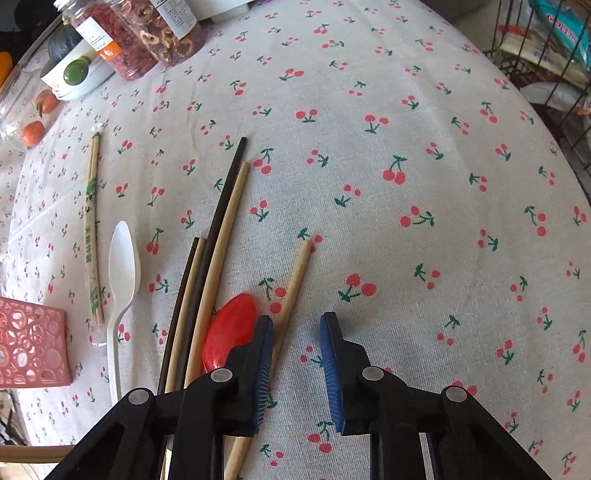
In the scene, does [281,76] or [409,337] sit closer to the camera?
[409,337]

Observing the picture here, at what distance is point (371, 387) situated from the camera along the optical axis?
71 mm

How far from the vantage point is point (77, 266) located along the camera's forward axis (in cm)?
17.3

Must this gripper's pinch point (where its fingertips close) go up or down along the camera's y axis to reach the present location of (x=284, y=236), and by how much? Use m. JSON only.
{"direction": "up", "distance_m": 0.043}

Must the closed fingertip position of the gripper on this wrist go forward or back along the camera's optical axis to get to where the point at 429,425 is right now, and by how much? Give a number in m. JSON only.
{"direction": "back", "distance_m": 0.068}

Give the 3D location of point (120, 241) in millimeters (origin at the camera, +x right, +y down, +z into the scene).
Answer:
(-108, -4, 143)

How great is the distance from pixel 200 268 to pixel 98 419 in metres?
0.156

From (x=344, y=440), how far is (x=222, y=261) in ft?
0.367

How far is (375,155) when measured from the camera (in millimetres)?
140

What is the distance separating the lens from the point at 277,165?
0.151m

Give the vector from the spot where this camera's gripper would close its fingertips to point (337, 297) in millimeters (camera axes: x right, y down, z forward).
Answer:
(18, -13, -3)

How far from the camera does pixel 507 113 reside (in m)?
0.125

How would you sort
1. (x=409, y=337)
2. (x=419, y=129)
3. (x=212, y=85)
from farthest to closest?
(x=212, y=85)
(x=419, y=129)
(x=409, y=337)

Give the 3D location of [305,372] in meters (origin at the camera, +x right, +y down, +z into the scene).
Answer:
(0.004, 0.059, 0.121)

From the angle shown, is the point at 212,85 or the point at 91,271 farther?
the point at 212,85

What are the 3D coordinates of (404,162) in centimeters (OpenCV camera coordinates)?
(5.8, -4.7, 13.5)

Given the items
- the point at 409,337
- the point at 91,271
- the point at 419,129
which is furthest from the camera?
the point at 91,271

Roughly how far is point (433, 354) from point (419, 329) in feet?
0.048

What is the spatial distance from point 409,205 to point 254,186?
0.085 meters

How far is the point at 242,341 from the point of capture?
4.83 inches

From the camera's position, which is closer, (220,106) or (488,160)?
(488,160)

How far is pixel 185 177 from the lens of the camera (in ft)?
0.542

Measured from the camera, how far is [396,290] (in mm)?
121

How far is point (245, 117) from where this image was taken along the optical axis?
6.56 inches

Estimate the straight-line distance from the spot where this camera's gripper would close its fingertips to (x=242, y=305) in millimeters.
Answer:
29

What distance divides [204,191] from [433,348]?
152 mm

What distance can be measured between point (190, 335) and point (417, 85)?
207mm
